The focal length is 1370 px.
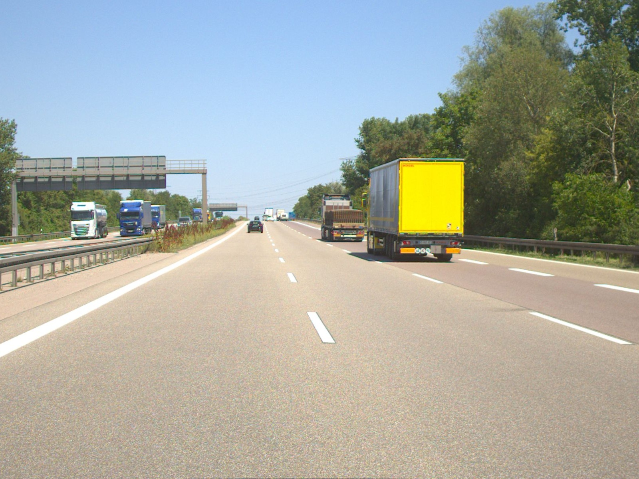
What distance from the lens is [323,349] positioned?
16.5 metres

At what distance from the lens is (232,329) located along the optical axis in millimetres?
19422

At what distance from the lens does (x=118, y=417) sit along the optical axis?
10605 mm

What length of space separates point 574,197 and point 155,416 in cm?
5428

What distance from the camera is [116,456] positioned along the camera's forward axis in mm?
8785

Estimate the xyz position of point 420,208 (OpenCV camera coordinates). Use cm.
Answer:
(387, -116, 5254)

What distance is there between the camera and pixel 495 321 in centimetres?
2131

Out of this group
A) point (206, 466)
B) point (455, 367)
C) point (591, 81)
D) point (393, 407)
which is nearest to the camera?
point (206, 466)

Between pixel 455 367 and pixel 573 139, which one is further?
pixel 573 139

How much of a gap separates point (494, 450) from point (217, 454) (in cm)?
188

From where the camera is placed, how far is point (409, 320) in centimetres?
2143

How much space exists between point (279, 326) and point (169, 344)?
10.5ft

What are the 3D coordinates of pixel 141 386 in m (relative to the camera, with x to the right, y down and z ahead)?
(-1.64, 1.35, 12.58)

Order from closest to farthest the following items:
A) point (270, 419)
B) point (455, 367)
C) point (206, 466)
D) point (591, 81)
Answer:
point (206, 466), point (270, 419), point (455, 367), point (591, 81)

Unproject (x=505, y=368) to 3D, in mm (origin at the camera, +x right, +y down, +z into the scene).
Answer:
(1978, 1360, 14585)

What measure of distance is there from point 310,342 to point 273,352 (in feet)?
5.17

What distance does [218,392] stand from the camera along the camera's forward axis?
40.2ft

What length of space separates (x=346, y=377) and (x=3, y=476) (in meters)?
5.77

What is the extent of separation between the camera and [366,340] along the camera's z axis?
17847 millimetres

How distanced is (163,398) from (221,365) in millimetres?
2890

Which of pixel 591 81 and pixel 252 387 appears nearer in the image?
pixel 252 387

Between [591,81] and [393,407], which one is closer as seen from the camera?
[393,407]

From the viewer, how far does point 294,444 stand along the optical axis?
9.40 m
